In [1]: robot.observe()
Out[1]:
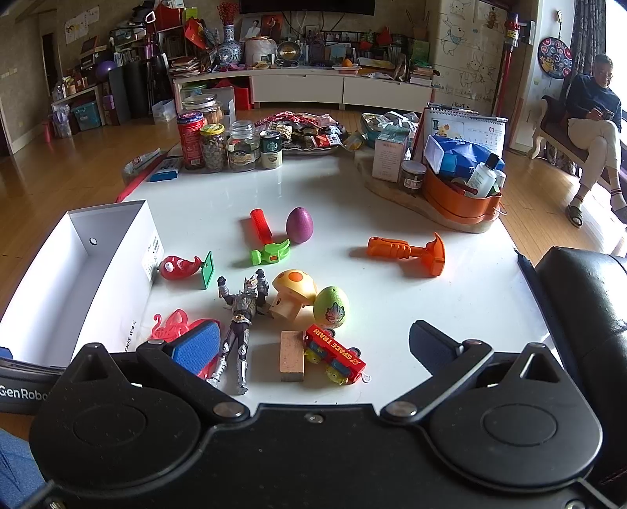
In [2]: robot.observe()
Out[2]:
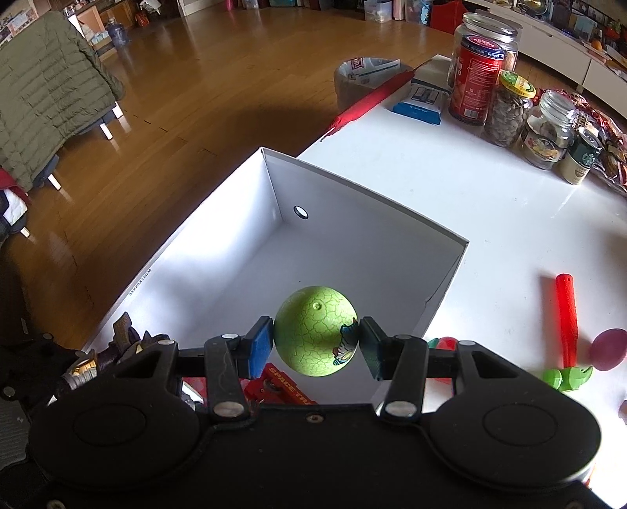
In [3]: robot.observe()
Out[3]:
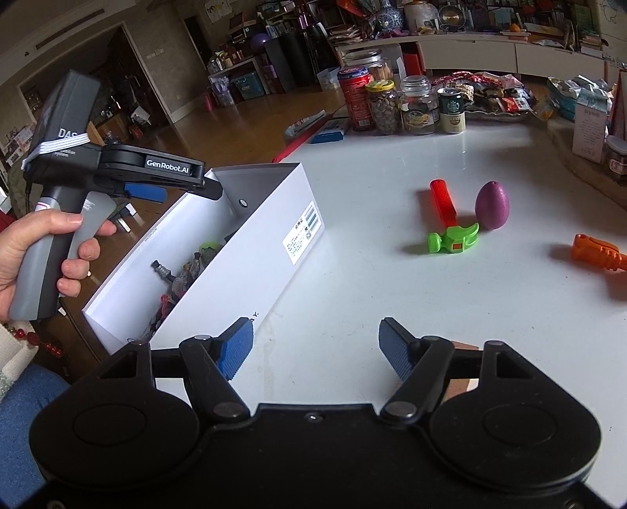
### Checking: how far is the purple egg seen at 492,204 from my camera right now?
312 millimetres

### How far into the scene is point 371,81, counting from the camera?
570 millimetres

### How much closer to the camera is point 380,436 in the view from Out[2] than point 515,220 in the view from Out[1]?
1116 millimetres

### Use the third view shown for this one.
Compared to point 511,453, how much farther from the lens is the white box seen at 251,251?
287 millimetres

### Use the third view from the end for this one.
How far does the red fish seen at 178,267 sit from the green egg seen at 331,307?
255 millimetres

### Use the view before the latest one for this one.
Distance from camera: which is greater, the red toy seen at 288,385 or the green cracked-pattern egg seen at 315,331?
the red toy

